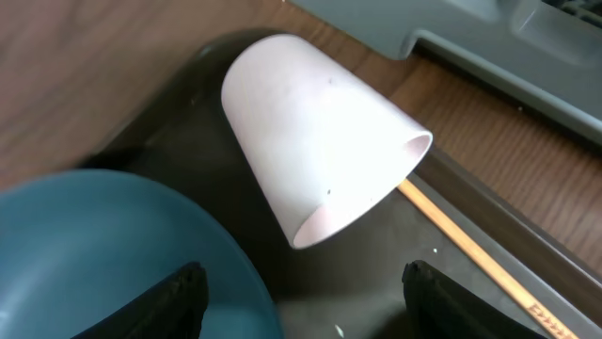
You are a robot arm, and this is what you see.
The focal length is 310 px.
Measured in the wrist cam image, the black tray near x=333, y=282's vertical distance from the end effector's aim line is 5.4 centimetres down.
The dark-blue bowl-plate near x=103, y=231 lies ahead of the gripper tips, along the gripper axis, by 6.3 centimetres.
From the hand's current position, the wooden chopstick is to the right.
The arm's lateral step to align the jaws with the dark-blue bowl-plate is 10.8 centimetres to the left.
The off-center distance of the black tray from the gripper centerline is 1.7 centimetres to the right.
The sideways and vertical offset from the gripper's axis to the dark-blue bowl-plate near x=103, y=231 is 10.8 centimetres to the left and 3.0 centimetres down.
